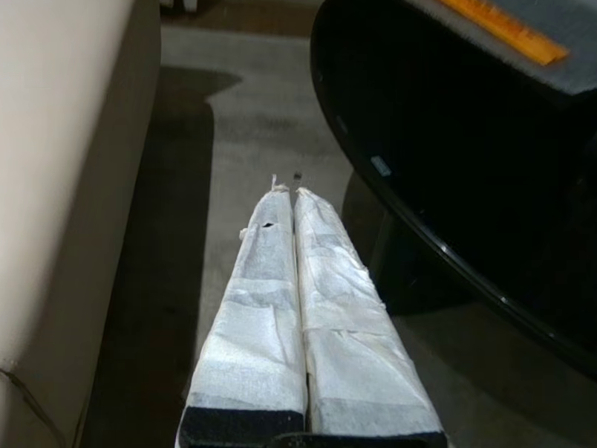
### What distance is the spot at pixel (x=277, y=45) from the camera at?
139.8 cm from the camera.

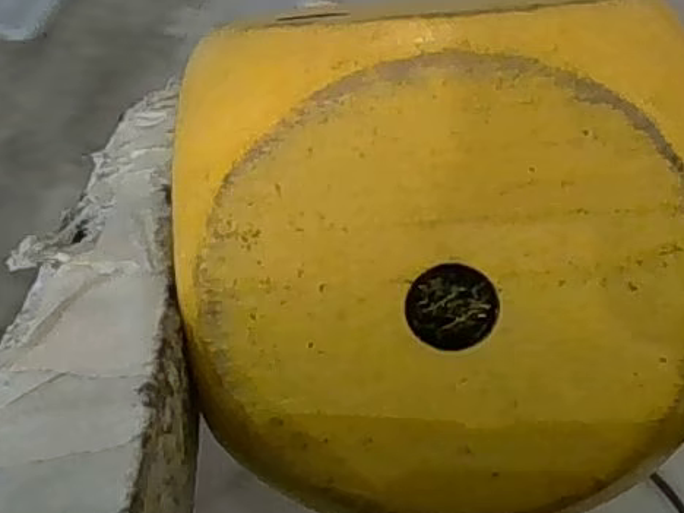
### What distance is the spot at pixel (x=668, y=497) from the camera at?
64.5 cm from the camera.

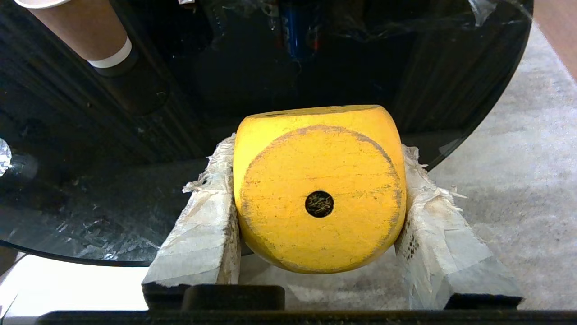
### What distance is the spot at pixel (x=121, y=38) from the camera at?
35.0 cm from the camera.

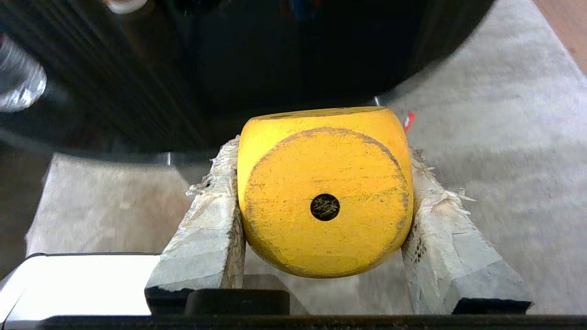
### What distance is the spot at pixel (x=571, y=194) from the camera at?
65.9 cm from the camera.

